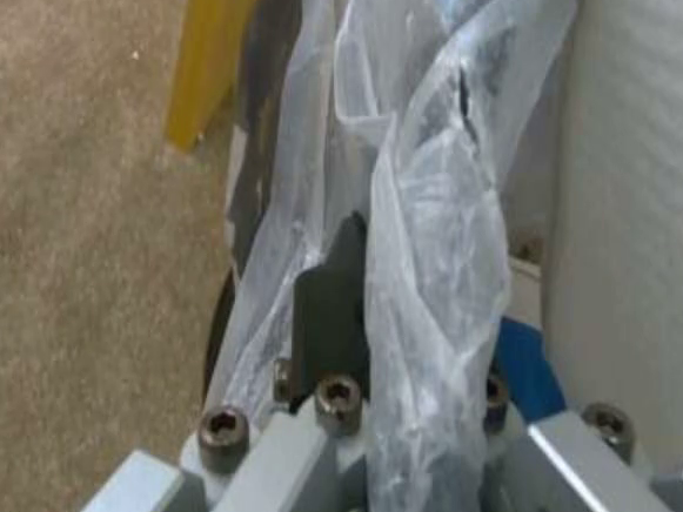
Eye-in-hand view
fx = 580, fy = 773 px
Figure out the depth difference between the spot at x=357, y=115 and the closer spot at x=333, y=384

Just about 4.1 cm.

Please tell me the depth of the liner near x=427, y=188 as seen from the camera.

Maybe 10.4 cm.

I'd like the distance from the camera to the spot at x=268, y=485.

Maybe 7.9 cm.

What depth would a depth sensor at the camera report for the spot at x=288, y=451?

It's 8.4 cm away.

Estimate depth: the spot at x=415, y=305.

The spot at x=415, y=305 sits about 9.8 cm away.

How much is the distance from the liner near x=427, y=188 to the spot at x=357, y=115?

That's roughly 4.4 cm.

